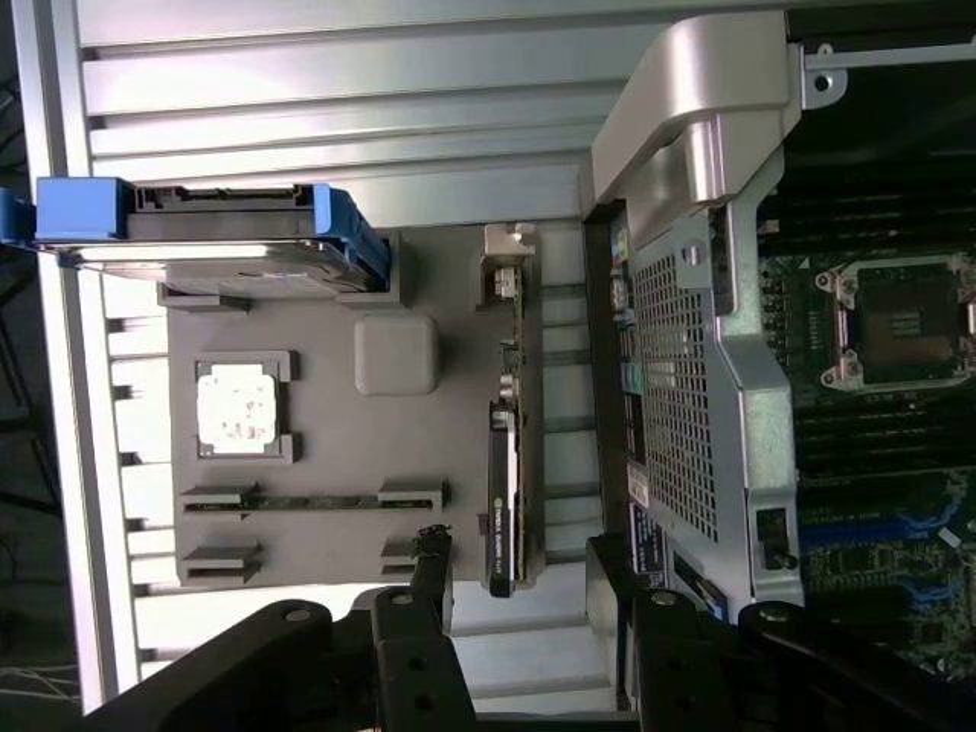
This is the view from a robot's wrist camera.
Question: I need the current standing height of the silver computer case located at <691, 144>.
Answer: Roughly 15.8 centimetres.

